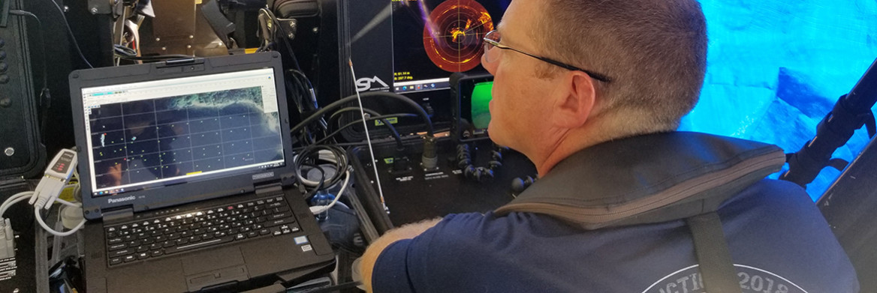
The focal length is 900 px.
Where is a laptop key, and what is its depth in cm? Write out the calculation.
Location: (198, 245)
Opposite edges: (164, 252), (233, 238)
Size in pixels = sqrt((233 - 164)^2 + (252 - 238)^2) = 70 px
Real size: about 10.2 cm
Depth = focal length * real size / size in pixels = 900 * 10.2 / 70 = 131.1 cm
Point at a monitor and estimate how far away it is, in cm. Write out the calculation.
Location: (181, 130)
Opposite edges: (86, 143), (279, 115)
Size in pixels = sqrt((279 - 86)^2 + (143 - 115)^2) = 195 px
Real size: about 29.9 cm
Depth = focal length * real size / size in pixels = 900 * 29.9 / 195 = 138.0 cm
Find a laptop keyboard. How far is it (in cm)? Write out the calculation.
Location: (197, 230)
Opposite edges: (106, 246), (290, 213)
Size in pixels = sqrt((290 - 106)^2 + (246 - 213)^2) = 187 px
Real size: about 27.5 cm
Depth = focal length * real size / size in pixels = 900 * 27.5 / 187 = 132.4 cm
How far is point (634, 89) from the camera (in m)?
1.093
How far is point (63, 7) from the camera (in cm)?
141.5
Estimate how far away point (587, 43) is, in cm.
107.7
